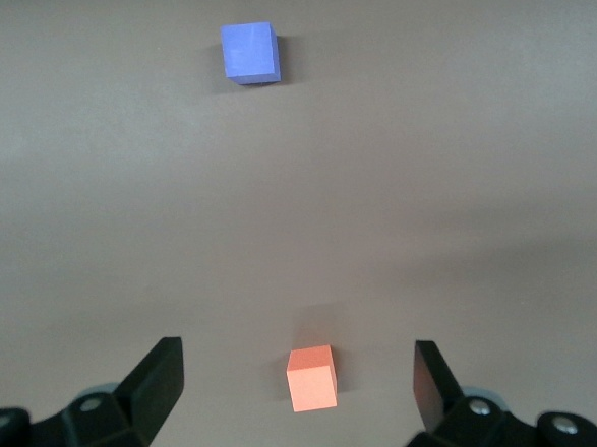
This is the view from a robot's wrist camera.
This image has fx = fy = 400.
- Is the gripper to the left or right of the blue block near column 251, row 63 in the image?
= right
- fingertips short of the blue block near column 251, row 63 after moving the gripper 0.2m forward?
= Yep.
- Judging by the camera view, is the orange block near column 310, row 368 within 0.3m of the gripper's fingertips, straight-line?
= Nope.
